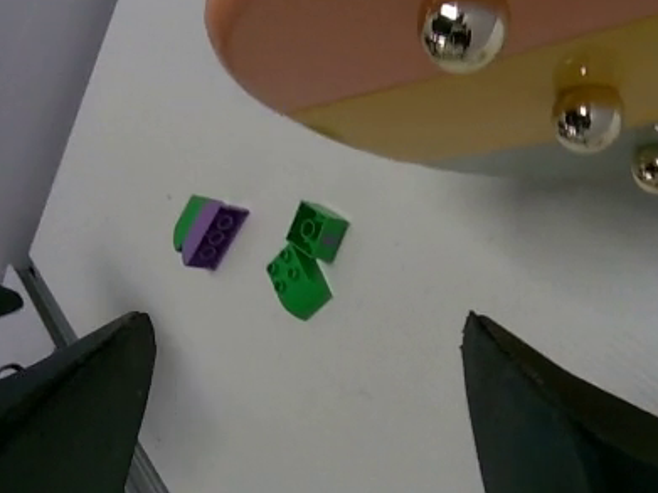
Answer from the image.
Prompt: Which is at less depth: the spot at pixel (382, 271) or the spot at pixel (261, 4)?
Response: The spot at pixel (261, 4)

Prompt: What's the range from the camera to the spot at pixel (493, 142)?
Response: Roughly 26.6 centimetres

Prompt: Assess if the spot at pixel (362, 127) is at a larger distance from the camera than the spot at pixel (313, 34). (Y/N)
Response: Y

